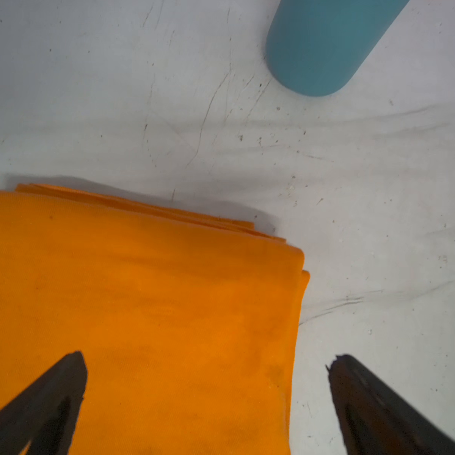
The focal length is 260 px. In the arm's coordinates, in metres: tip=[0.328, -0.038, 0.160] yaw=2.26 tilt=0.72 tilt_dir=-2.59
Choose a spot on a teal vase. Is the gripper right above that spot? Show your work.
Teal vase: at (326, 48)
Where the gripper would land: (198, 330)
Gap right in the picture ~ 0.106 m
Gap up in the picture ~ 0.215 m
Picture right, in the arm's axes = (cos(yaw), sin(yaw)) = (cos(2.26), sin(2.26)) = (-0.636, 0.772)
Picture up, in the arm's axes = (-sin(yaw), cos(yaw)) = (-0.772, -0.636)
Move = gap right * picture right + gap up * picture up = 0.106 * (-0.636, 0.772) + 0.215 * (-0.772, -0.636) = (-0.233, -0.055) m
Goal = tip + move = (0.328, -0.038) + (-0.233, -0.055) = (0.095, -0.093) m
Distance to move = sqrt((-0.233)**2 + (-0.055)**2) = 0.239 m
Lined up (within 0.02 m)? 0.239 >= 0.02, so no
